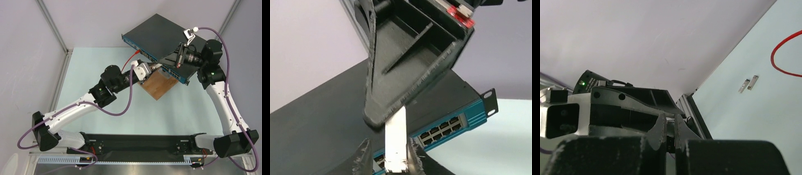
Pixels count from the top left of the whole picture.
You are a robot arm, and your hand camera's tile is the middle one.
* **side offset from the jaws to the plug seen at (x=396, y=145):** Right by 0.4 cm
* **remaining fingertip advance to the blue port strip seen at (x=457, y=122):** 9.4 cm
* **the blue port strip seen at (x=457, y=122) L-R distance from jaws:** Right by 8.7 cm
